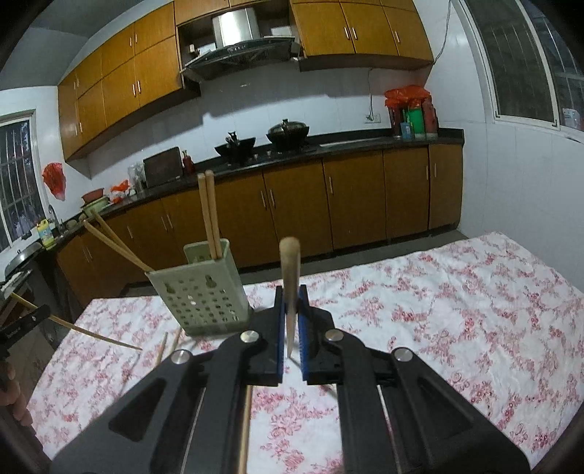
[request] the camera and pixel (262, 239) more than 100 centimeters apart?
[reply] Yes.
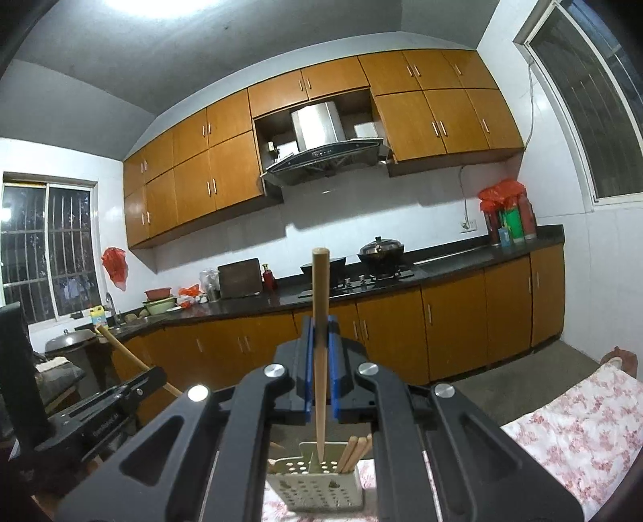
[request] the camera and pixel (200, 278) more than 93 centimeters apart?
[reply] Yes.
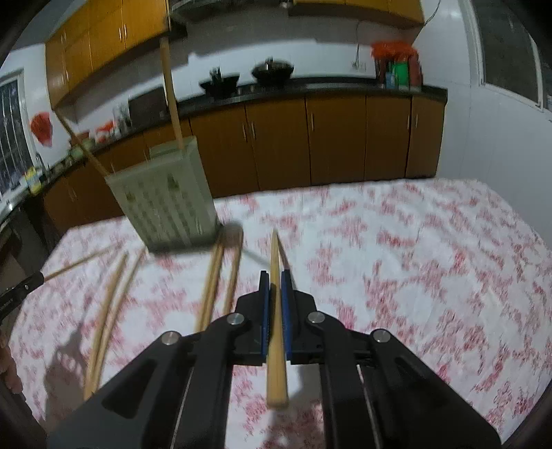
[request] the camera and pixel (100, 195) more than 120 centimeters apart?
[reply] Yes.
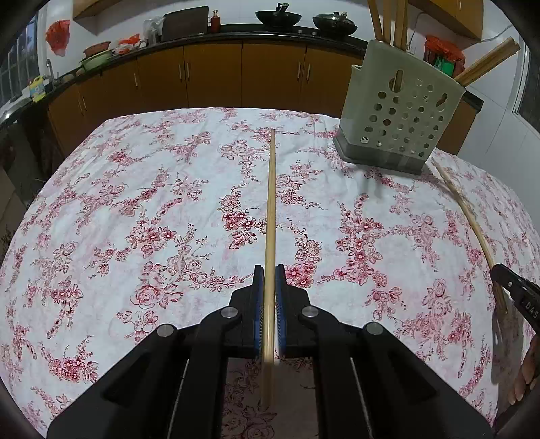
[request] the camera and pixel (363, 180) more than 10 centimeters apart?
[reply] Yes.
